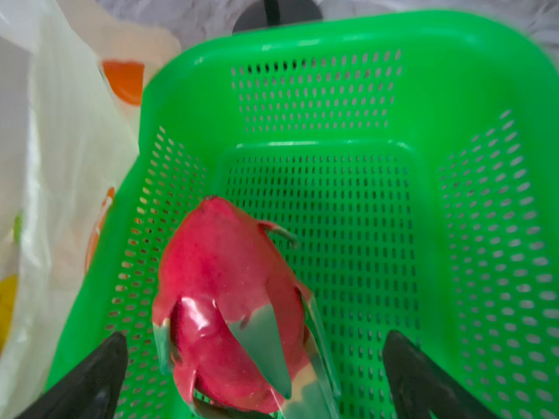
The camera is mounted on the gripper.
Is the lateral offset of the red-pink dragon fruit @ column 228, row 287 from the gripper's approach axis more than 0.86 cm?
Answer:
yes
Do the gripper's fingertips sit within 10 cm of the green perforated plastic basket @ column 491, row 88, measured in a straight line?
Answer:
no
Does moving the gripper forward 3 cm result in the fingertips stopping short of the red-pink dragon fruit @ column 228, row 287?
Answer:
yes
